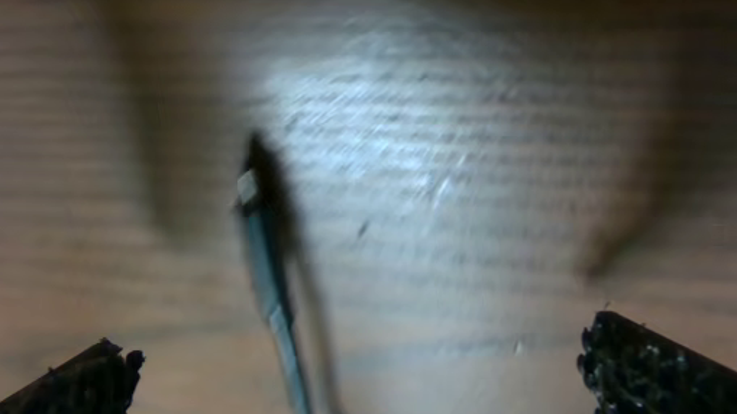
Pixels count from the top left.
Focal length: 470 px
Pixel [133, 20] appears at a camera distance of 71 mm.
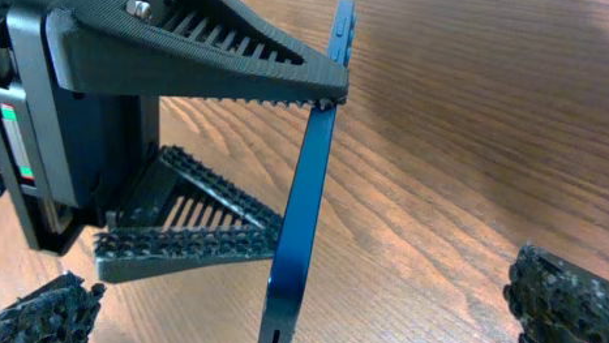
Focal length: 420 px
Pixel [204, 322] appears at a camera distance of 336 mm.
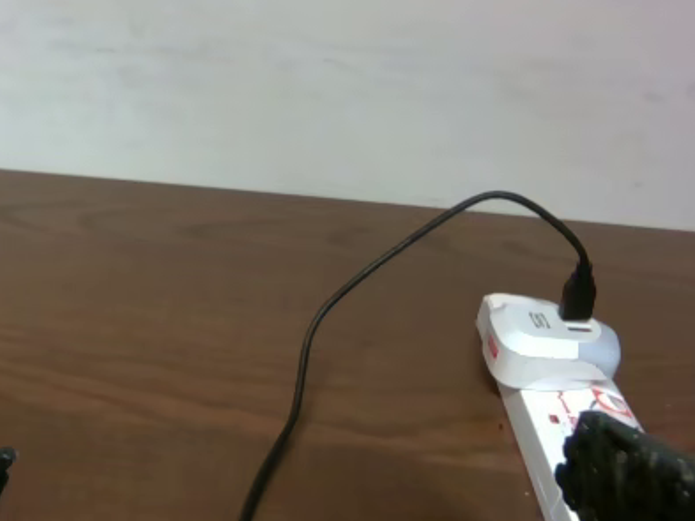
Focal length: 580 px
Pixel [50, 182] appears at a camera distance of 581 mm.
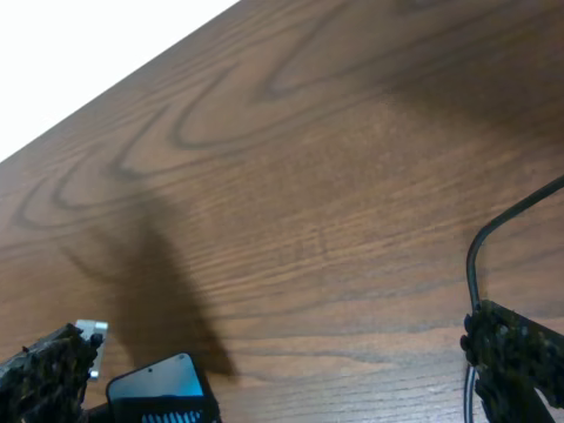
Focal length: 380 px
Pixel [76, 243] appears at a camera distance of 438 mm.
